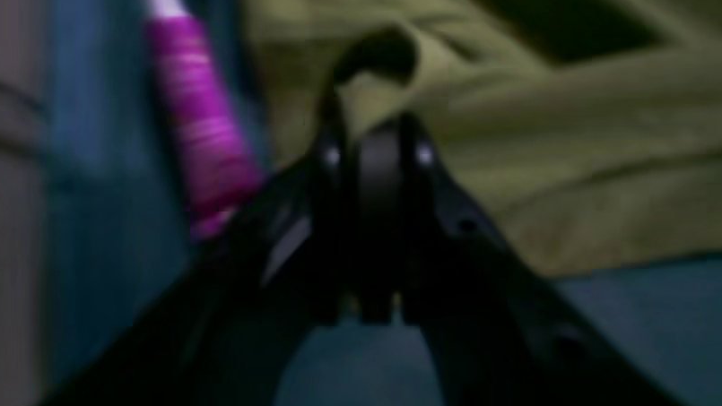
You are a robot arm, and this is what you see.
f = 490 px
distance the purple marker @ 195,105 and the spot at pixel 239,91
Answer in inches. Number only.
0.6
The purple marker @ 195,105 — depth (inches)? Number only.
6.0
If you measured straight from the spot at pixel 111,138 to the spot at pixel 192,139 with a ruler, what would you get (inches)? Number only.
1.1
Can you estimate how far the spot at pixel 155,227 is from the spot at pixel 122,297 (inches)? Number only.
0.9
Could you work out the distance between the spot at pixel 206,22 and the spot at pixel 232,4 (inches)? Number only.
0.4
